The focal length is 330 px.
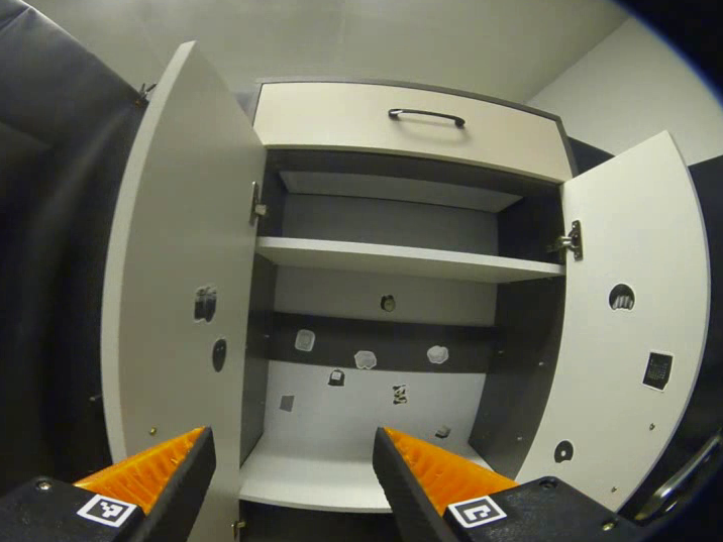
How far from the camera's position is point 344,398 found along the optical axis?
1.951 ft

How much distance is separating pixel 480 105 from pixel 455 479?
549 mm

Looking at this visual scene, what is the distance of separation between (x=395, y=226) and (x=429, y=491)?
602mm

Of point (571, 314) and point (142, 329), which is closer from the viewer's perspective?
point (142, 329)

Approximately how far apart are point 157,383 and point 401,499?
0.18 meters

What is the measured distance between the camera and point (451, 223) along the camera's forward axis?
0.66 metres

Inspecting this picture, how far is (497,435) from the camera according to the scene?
1.641 ft

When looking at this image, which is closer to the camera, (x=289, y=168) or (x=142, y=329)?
(x=142, y=329)

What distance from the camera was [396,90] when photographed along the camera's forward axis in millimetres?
436

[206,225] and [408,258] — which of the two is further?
[408,258]

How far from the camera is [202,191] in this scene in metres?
0.24

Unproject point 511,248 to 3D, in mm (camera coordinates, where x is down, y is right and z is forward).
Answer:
(-53, 305, 602)

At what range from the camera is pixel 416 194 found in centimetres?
60.6

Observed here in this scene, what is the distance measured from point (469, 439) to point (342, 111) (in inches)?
29.60

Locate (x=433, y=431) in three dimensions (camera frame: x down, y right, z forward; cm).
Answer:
(37.7, 17.0, 59.8)

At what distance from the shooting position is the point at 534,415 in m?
0.41

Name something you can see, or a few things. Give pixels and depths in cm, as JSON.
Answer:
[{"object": "dark handle", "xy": [426, 116], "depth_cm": 43.0}]

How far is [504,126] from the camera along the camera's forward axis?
0.44m
